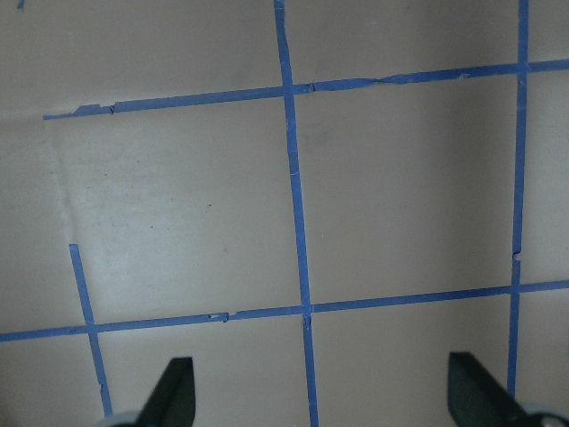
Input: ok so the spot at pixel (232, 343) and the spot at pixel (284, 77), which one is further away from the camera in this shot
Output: spot at pixel (232, 343)
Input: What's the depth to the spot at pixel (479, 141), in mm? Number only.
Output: 434
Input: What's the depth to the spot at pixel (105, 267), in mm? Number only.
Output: 456
